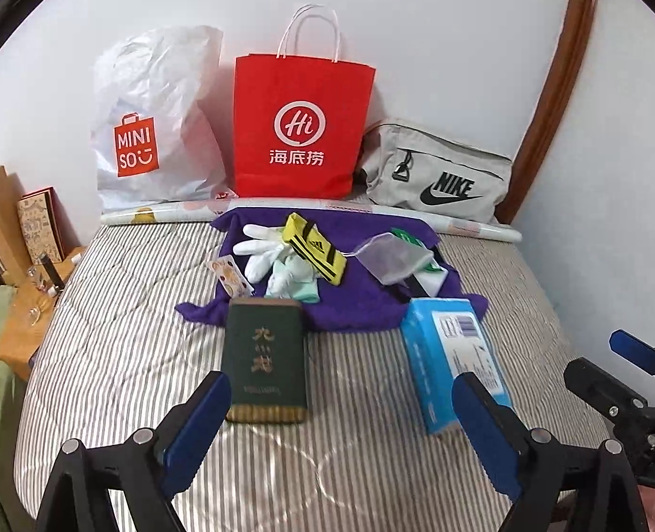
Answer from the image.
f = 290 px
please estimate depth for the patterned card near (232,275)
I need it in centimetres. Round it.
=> 36 centimetres
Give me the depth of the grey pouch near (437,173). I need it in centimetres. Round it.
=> 52 centimetres
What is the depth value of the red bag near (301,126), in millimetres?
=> 461 millimetres
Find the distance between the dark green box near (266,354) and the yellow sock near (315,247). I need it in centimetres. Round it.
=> 19 centimetres
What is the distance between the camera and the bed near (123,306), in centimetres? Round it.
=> 33 centimetres
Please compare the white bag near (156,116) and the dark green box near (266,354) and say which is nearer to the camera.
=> The dark green box
